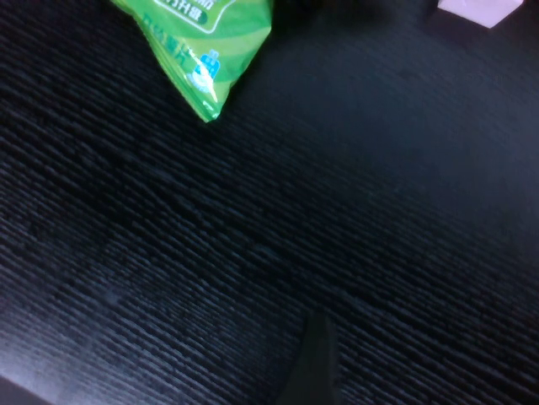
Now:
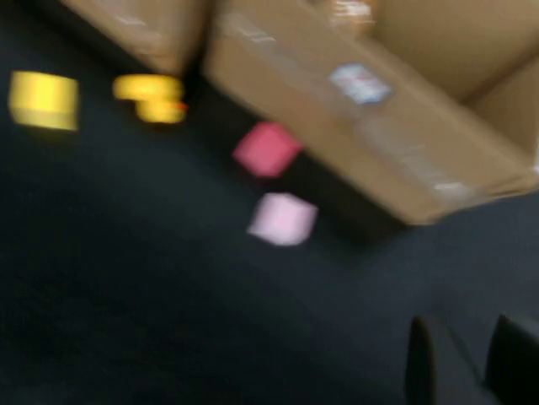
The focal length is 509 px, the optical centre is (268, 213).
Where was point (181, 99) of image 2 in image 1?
out of view
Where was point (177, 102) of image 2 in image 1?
out of view
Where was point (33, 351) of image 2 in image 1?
[122, 201]
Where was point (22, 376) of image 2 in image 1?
[112, 238]
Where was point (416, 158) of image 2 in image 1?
out of view
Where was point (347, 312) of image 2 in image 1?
out of view
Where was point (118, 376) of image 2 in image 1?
[248, 233]
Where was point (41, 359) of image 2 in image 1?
[135, 211]
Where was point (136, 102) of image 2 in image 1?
out of view
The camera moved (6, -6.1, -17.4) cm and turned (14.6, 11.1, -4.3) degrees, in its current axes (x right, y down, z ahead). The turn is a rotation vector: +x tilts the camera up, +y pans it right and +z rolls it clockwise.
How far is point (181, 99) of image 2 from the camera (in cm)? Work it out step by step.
In image 1: out of view, so can't triangulate
Depth ≈ 54.7 cm
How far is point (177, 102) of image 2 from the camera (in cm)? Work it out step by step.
In image 1: out of view, so can't triangulate
Depth ≈ 54.2 cm
